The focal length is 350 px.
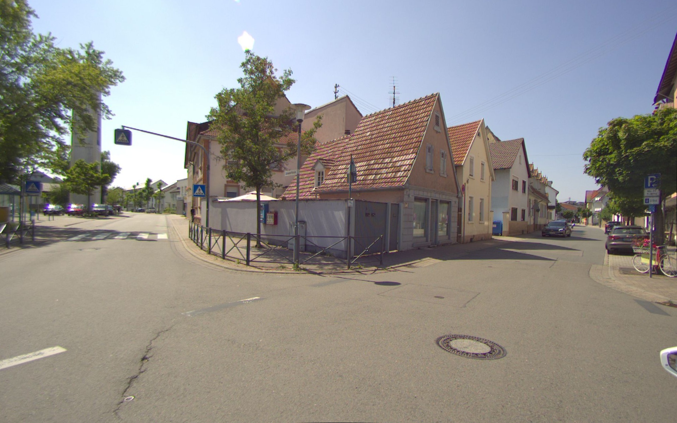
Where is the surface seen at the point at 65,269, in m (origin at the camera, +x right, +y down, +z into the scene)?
(-6.85, 1.33, 8.61)

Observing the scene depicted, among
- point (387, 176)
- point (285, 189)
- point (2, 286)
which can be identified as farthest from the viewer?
point (285, 189)

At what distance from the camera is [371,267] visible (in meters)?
10.6

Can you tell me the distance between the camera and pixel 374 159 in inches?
699

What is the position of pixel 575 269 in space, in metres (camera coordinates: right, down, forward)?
(7.64, 1.75, 11.32)

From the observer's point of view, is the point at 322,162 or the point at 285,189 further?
the point at 285,189

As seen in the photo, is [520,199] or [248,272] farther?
[520,199]

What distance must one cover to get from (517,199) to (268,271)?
3229 cm

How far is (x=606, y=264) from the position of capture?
12.4 meters

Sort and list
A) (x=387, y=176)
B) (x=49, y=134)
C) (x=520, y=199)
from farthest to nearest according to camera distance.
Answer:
(x=520, y=199), (x=49, y=134), (x=387, y=176)

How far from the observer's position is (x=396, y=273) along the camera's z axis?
935 cm

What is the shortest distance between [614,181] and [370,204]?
8.23 metres

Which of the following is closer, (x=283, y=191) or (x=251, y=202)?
(x=251, y=202)

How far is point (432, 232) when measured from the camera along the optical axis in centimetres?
1837

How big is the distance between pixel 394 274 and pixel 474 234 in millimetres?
16144

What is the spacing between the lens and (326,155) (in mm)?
23710

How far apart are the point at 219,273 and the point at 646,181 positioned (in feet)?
41.8

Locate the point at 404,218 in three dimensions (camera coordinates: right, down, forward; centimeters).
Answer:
(283, 19, 1553)

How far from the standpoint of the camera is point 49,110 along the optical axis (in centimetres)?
2600

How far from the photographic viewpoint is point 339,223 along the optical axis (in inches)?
473

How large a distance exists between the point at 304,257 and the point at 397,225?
591 cm

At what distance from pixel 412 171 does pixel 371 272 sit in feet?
24.9

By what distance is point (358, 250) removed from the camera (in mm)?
12732
